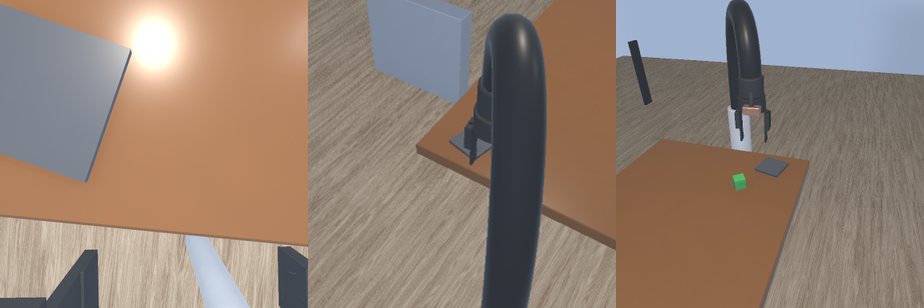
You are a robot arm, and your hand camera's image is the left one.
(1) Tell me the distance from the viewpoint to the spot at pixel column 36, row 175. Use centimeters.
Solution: 15.4 cm
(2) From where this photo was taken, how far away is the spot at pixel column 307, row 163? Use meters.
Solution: 0.152 m
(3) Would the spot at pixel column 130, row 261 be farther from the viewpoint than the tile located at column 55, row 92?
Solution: yep
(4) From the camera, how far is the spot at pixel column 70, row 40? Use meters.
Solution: 0.146 m
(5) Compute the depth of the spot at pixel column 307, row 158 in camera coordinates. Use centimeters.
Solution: 15.2 cm
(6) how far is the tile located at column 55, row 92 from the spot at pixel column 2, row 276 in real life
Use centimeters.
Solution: 122.7 cm
